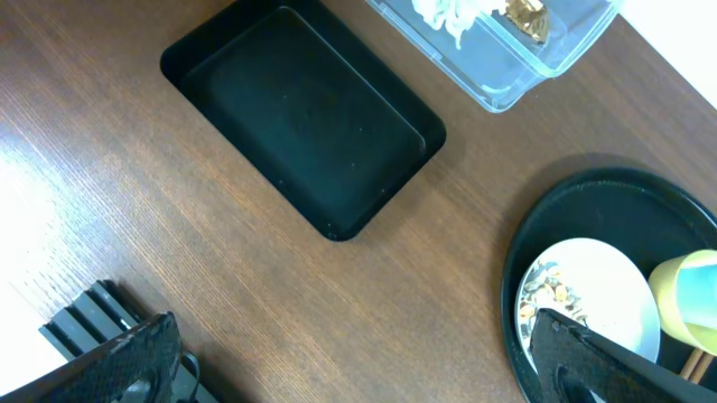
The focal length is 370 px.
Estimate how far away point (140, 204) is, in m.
0.367
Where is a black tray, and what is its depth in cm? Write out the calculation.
Position in the image: (309, 105)
Edges: (246, 156), (361, 42)
Apparent size = √((361 − 246)² + (156 − 42)²) = 162 px
True size ≈ 19.0 cm
Distance from the camera = focal length × true size ÷ apparent size = 370 × 19.0 ÷ 162 = 43.4 cm
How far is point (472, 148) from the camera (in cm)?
45.1
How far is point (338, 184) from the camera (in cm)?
41.0
